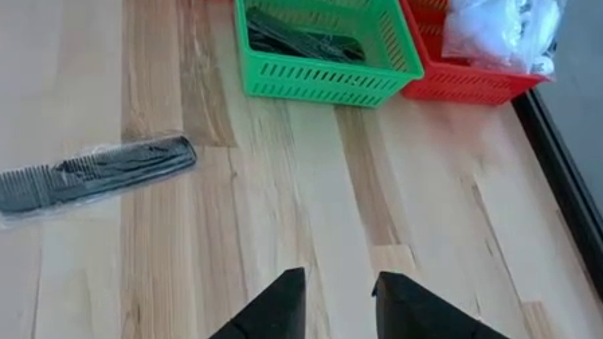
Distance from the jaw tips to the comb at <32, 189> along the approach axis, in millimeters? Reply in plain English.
The forward offset of the comb at <32, 189> from the gripper's fingertips along the gripper's pointing direction is 161 millimeters.
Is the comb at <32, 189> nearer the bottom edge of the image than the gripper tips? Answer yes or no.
No.
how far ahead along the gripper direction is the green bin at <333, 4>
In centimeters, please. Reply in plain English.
The gripper's remaining advance to be level with the green bin at <333, 4> is 35 centimeters.
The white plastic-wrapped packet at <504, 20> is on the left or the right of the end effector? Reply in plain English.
To center on the white plastic-wrapped packet at <504, 20>, the arm must translate right.
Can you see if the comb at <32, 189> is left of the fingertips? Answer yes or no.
yes
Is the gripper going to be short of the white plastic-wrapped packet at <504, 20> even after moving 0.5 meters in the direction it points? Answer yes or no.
no
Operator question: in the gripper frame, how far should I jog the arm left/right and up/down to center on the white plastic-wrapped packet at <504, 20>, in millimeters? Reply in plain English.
In the tool frame, pointing the fingers straight at the white plastic-wrapped packet at <504, 20> calls for a shift of 180 millimeters to the right and 79 millimeters up.
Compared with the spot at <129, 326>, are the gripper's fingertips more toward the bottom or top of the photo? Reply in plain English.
The gripper's fingertips are closer to the top edge than the spot at <129, 326>.
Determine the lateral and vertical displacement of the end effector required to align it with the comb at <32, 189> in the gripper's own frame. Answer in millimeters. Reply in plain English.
In the gripper frame, pointing the fingers straight at the comb at <32, 189> calls for a shift of 177 millimeters to the left and 27 millimeters down.
